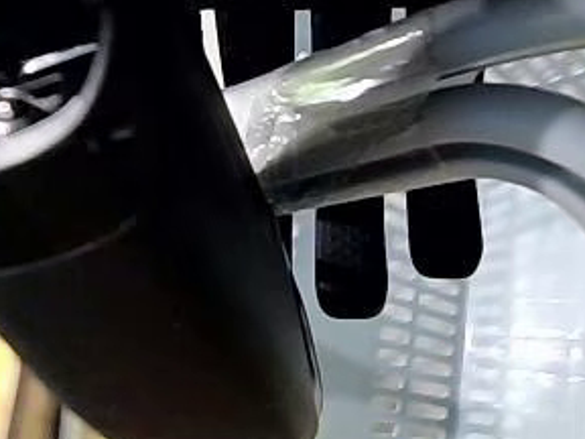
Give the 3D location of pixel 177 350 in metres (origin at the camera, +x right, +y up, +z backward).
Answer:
(-0.013, -0.014, -0.067)

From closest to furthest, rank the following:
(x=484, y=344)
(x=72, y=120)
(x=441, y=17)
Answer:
(x=72, y=120) < (x=441, y=17) < (x=484, y=344)

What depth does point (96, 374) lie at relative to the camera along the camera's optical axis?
0.069 metres

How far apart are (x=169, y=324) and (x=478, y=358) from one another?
352 mm

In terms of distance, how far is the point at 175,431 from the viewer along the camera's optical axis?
0.078 metres

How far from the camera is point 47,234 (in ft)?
0.186

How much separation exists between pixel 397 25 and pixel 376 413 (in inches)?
11.99

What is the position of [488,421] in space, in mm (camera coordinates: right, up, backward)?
(116, -119, -367)

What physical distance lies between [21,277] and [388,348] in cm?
32.1

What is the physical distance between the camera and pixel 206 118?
62mm

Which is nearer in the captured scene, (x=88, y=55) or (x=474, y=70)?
(x=88, y=55)

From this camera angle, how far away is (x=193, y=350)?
0.223ft

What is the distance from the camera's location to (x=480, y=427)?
36.9cm

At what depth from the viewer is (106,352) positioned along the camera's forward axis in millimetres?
66

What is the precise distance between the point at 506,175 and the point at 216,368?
0.047 m

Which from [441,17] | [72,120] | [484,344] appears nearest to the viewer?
[72,120]

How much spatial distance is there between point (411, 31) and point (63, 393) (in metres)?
0.062

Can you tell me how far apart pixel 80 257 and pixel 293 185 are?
3.5cm

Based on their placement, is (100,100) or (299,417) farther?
(299,417)

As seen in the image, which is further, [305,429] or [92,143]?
[305,429]

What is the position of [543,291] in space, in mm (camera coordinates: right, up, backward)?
(149, -42, -365)

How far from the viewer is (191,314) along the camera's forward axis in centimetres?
6.5

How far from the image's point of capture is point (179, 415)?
0.248ft
